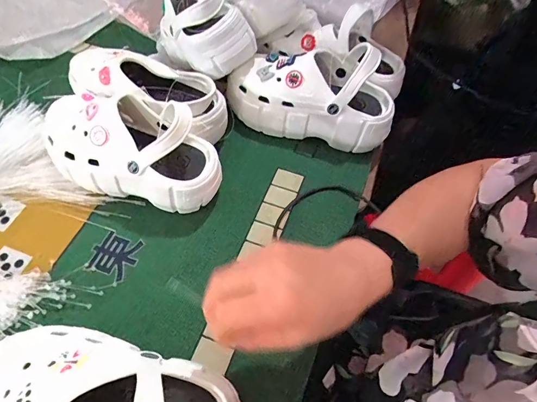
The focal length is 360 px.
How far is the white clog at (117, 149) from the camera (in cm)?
45.2
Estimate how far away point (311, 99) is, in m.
0.473
